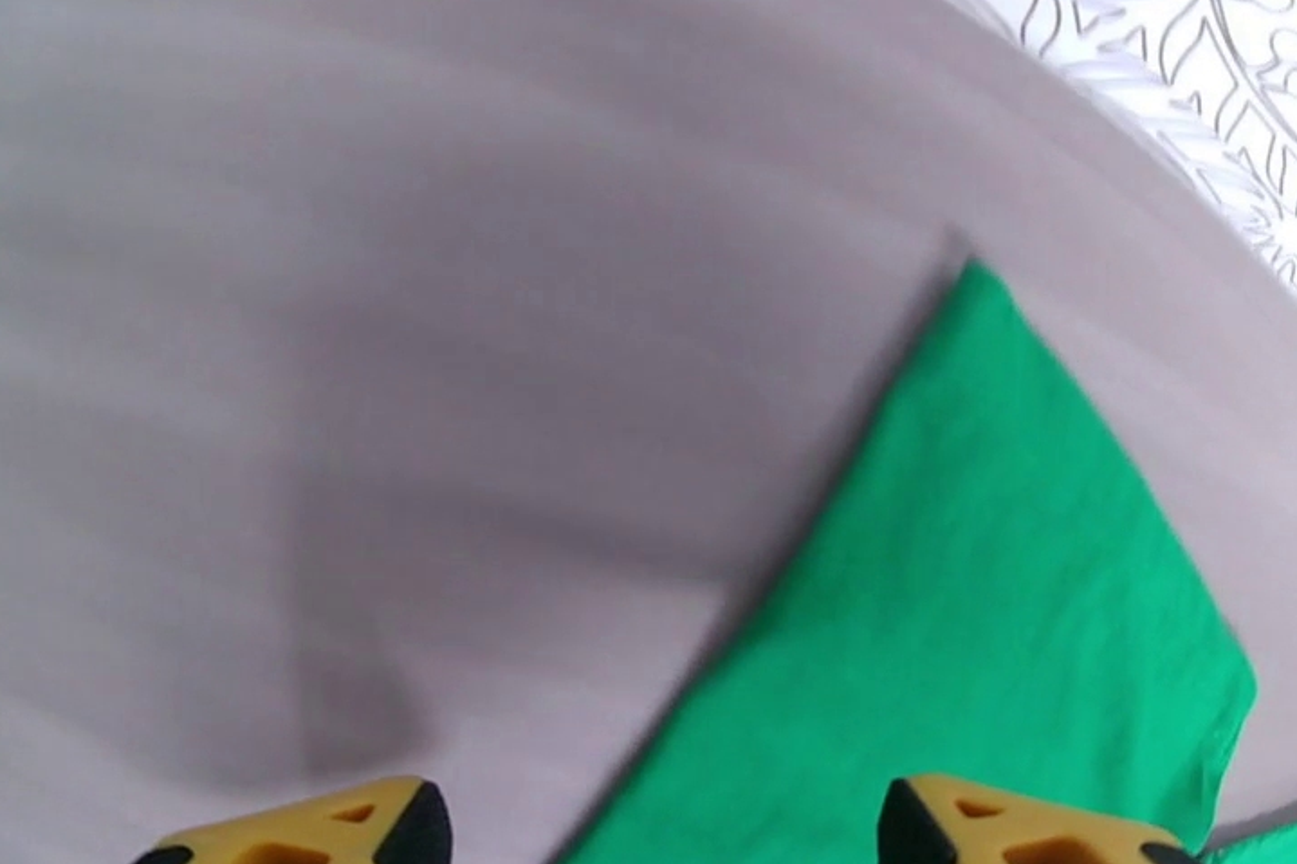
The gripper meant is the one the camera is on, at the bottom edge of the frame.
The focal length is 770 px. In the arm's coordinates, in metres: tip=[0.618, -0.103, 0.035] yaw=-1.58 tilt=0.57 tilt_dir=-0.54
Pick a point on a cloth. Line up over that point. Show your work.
Cloth: pixel (993, 612)
Going straight down, the gripper lands at: (612, 786)
Offset right in the picture ≈ 0.072 m
Offset up in the picture ≈ 0.022 m
Picture right, in the arm's axes = (cos(yaw), sin(yaw)) = (cos(-1.58), sin(-1.58)) = (-0.009, -1.000)
Picture up, in the arm's axes = (-sin(yaw), cos(yaw)) = (1.000, -0.009)
Move = offset right * picture right + offset up * picture up = 0.072 * (-0.009, -1.000) + 0.022 * (1.000, -0.009) = (0.021, -0.072) m
Target = tip + move = (0.618, -0.103) + (0.021, -0.072) = (0.639, -0.175) m
Length of the move = sqrt(0.021^2 + (-0.072)^2) = 0.075 m
Lined up before moving (within 0.02 m)? 0.075 >= 0.02, so no
